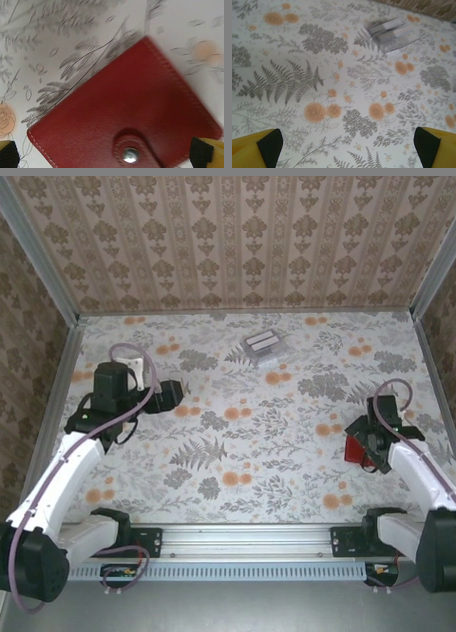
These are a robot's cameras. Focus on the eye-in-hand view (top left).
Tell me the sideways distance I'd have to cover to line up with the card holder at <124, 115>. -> right: 0.013 metres
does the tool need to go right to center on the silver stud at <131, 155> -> yes
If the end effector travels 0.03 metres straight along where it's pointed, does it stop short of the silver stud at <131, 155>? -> no
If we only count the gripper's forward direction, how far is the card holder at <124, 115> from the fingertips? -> 0.025 metres
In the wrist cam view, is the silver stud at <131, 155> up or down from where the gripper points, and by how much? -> down: 0.019 metres
